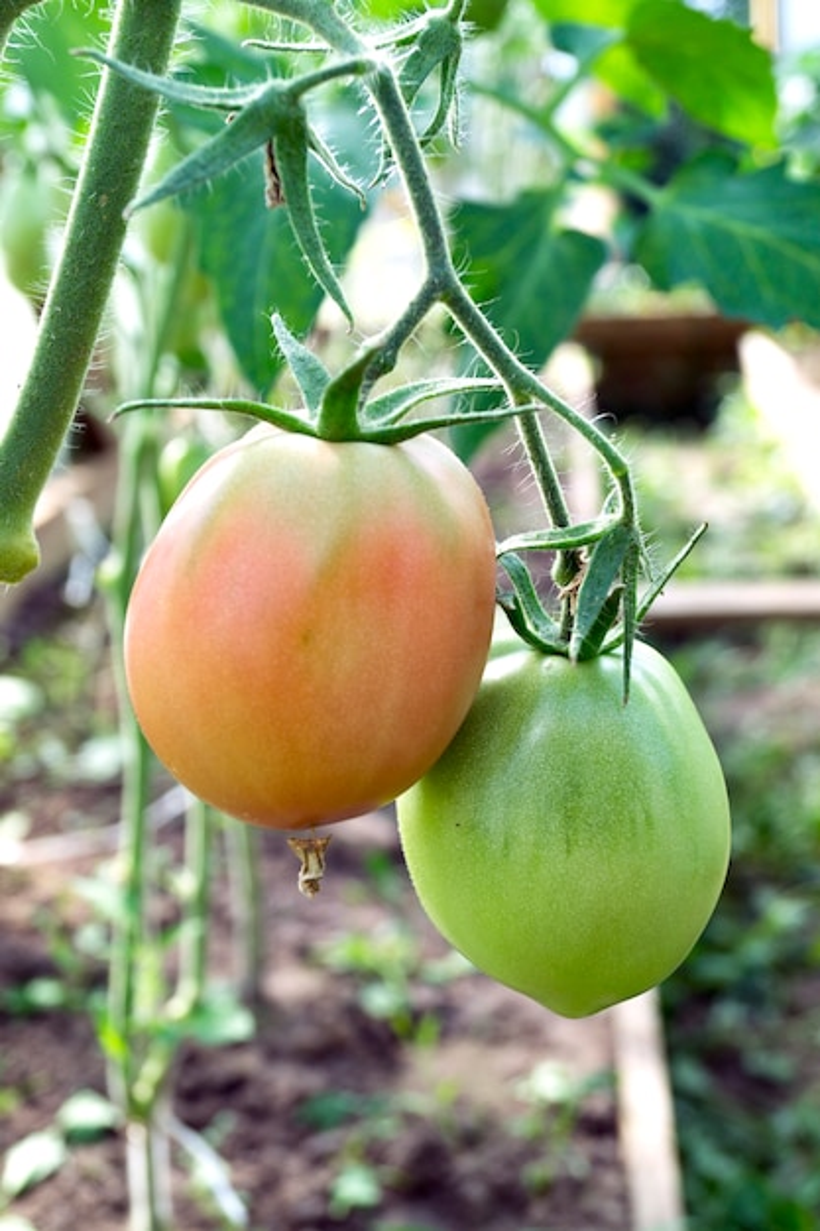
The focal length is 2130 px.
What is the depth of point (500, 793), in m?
0.376
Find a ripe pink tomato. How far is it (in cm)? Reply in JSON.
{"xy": [313, 624], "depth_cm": 34.3}
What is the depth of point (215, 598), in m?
0.346
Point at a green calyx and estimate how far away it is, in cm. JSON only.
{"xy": [349, 400], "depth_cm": 34.8}
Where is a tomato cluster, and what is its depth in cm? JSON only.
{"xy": [415, 710], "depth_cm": 35.1}
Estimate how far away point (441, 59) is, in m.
0.379
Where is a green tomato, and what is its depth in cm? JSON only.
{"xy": [571, 826], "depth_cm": 37.3}
